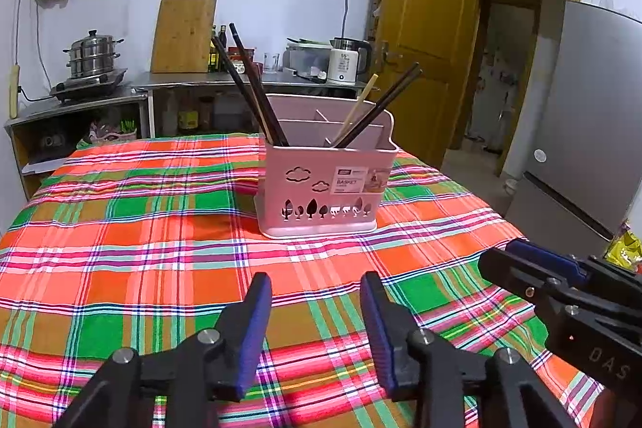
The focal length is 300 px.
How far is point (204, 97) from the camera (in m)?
1.429
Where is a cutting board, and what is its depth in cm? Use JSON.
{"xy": [183, 24], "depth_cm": 123.4}
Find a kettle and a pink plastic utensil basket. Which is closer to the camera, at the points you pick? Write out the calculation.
Kettle: pixel (343, 59), depth: about 129.2 cm
Pink plastic utensil basket: pixel (314, 189), depth: about 31.0 cm
Compare the depths: 31.0 < 129.2
Closer to the camera: pink plastic utensil basket
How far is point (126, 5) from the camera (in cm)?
106.2
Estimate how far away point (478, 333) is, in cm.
23.0
